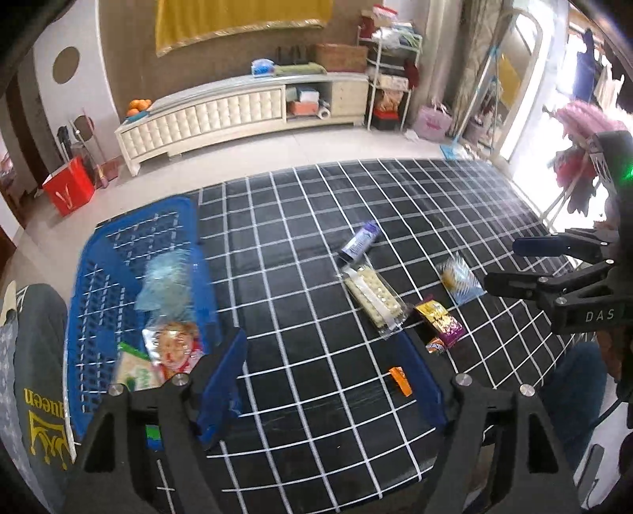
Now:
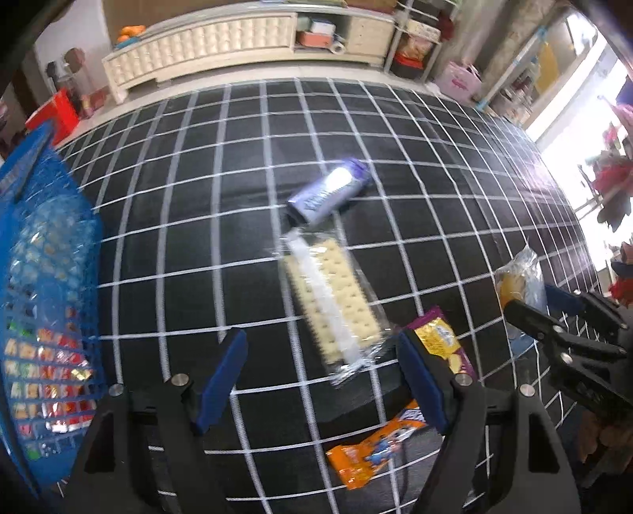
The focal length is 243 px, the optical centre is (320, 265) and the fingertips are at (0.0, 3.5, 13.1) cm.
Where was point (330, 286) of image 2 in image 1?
[371, 289]
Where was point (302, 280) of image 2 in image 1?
[356, 288]
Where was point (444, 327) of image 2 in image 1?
[436, 303]
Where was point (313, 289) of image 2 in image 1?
[363, 291]
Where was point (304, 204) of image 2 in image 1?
[350, 250]
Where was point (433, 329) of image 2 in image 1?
[430, 305]
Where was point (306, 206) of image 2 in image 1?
[351, 252]
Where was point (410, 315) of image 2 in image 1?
[416, 301]
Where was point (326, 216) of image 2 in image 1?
[361, 256]
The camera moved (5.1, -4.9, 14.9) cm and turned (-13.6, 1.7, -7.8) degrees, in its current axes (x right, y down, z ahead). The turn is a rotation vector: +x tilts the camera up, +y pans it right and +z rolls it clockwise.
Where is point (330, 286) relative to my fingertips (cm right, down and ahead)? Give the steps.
Same point in image 1: (371, 289)
Lens distortion: small
Corrected for the turn = (371, 289) rotated by (13.6, -1.7, 7.8) degrees = (364, 237)
Shift in y = 237 - 286 = -49 px
Pixels from centre = 237 - 265 = -28 px
Depth = (focal length × move down - pixels from centre × move ahead) / shift = (243 × (-4.9) - (-28) × 14.9) / (-49) = (-1190.7 - (-417.2)) / (-49) = -773.5 / (-49) = 15.8 cm
Right of the camera = (x - centre x) × depth / focal length = (330 - 320) × 15.8 / 243 = 0.7 cm
Down from the camera = (y - centre y) × depth / focal length = (286 - 265) × 15.8 / 243 = 1.4 cm
Offset = (right, down, depth) - fingertips = (0.7, 1.4, 15.8) - (0.0, 3.5, 13.1) = (0.7, -2.1, 2.7) cm
Between the fingers? no
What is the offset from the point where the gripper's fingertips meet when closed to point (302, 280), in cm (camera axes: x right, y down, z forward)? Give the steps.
Same point in image 1: (356, 288)
Lens distortion: small
Corrected for the turn = (356, 288) rotated by (13.6, -1.7, 7.8) degrees = (349, 234)
Shift in x = 349 - 302 = 47 px
Pixels from centre = 349 - 320 = 29 px
Depth = (focal length × move right - pixels from centre × move ahead) / shift = (243 × 5.1 - 29 × 14.9) / 47 = (1239.3 - 432.1) / 47 = 807.2 / 47 = 17.2 cm
Right of the camera = (x - centre x) × depth / focal length = (302 - 320) × 17.2 / 243 = -1.3 cm
Down from the camera = (y - centre y) × depth / focal length = (280 - 265) × 17.2 / 243 = 1.1 cm
Offset = (right, down, depth) - fingertips = (-1.3, 1.1, 17.2) - (0.0, 3.5, 13.1) = (-1.3, -2.4, 4.1) cm
Between the fingers? no
